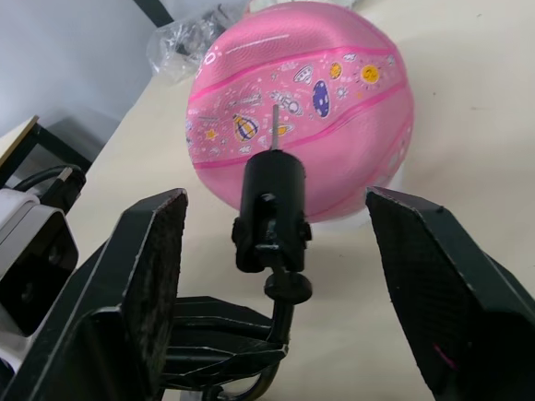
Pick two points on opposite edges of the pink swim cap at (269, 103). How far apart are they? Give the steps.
Physical size: about 15.5 cm
Endpoints: (192, 90), (411, 128)
Size in the image = sqrt((411 - 192)^2 + (128 - 90)^2) = 222 px
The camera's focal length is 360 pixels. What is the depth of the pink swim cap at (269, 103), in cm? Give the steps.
Distance = focal length * physical size / size in the image = 360 * 15.5 / 222 = 25.1 cm
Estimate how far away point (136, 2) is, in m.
1.012
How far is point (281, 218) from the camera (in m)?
0.096
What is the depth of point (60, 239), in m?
0.153
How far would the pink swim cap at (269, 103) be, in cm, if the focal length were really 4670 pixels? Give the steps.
Distance = focal length * physical size / size in the image = 4670 * 15.5 / 222 = 326.1 cm
